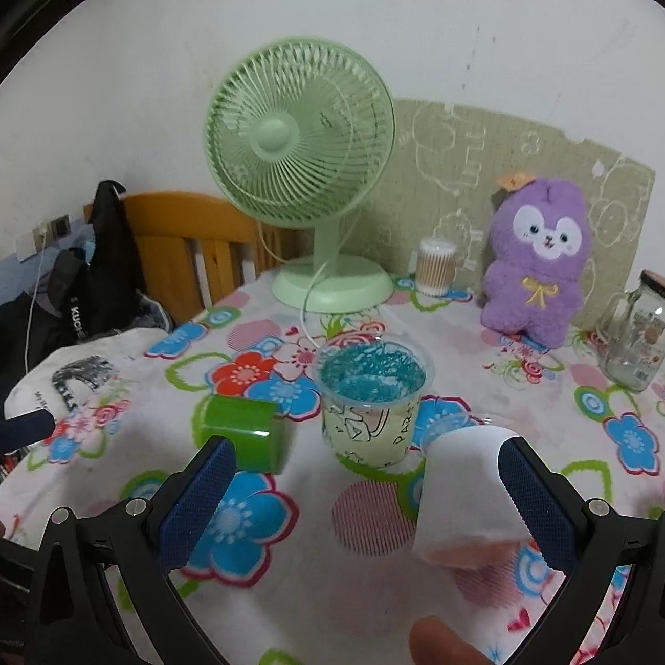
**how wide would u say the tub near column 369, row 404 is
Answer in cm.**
The tub near column 369, row 404: about 6.4 cm.

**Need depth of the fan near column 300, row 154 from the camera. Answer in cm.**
Roughly 25.1 cm.

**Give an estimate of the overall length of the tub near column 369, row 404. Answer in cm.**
It comes to about 9.0 cm.

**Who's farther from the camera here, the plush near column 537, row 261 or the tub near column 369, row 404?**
That's the plush.

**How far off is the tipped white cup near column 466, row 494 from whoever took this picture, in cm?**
Approximately 14.3 cm.

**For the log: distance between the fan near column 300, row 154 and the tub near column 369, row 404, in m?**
Roughly 0.237 m.

